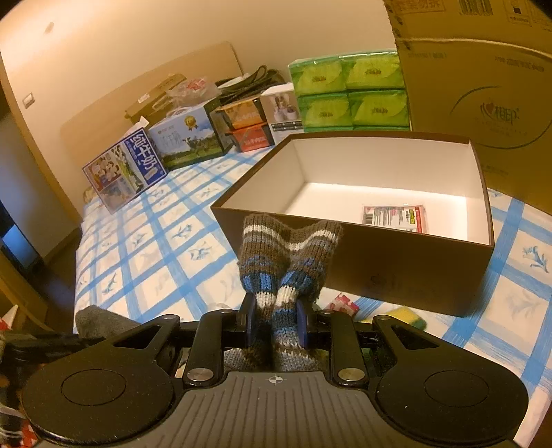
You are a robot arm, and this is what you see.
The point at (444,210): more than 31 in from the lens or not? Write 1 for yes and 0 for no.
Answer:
0
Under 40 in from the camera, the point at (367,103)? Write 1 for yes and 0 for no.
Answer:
1
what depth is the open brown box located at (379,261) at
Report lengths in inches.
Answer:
9.8 in
